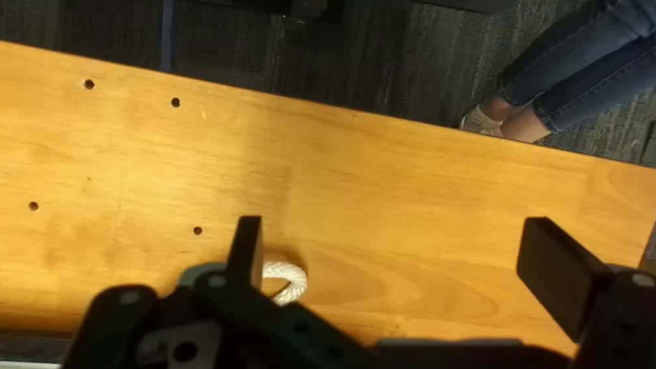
Operator: What's the distance from my viewpoint to the point at x=443, y=142?
Robot: 20.3 inches
Operator: What is the distance between the camera and the point at x=152, y=57?
Robot: 49.6 inches
Operator: Which of the two, the point at x=559, y=173 or the point at x=2, y=62, is further from the camera?
Robot: the point at x=559, y=173
Operator: What distance is there between the point at x=152, y=57 and the point at x=2, y=62?
Robot: 34.8 inches
Operator: How far is the point at x=175, y=207 away from the point at x=637, y=208?
Robot: 20.5 inches
Operator: From the camera's viewpoint, is the point at x=637, y=208 closer in than the point at x=175, y=207?
Robot: no
Operator: What's the camera's distance to the point at x=429, y=33?
Robot: 53.9 inches
